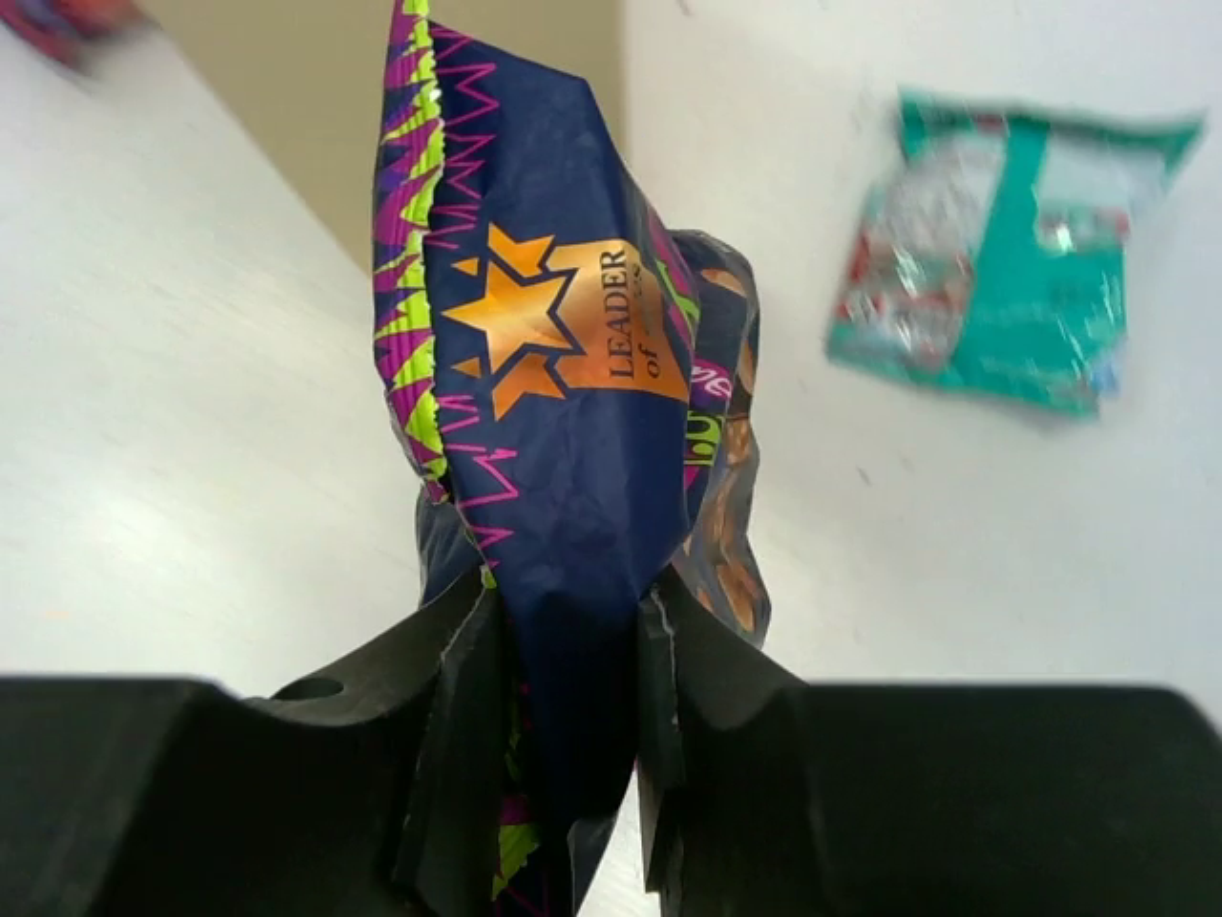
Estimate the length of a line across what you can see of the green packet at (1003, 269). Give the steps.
True size ≈ 13.9 cm
Edges: (968, 390), (1050, 113)
Size in pixels = √((1050 − 968)² + (390 − 113)²) = 289 px
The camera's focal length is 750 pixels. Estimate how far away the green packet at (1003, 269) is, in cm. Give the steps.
Depth = focal length × true size ÷ size in pixels = 750 × 13.9 ÷ 289 = 36.1 cm
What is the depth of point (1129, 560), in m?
0.34
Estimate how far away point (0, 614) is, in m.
0.35
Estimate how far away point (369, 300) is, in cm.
37.3
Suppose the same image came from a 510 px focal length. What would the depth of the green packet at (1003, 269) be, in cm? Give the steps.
Depth = focal length × true size ÷ size in pixels = 510 × 13.9 ÷ 289 = 24.5 cm
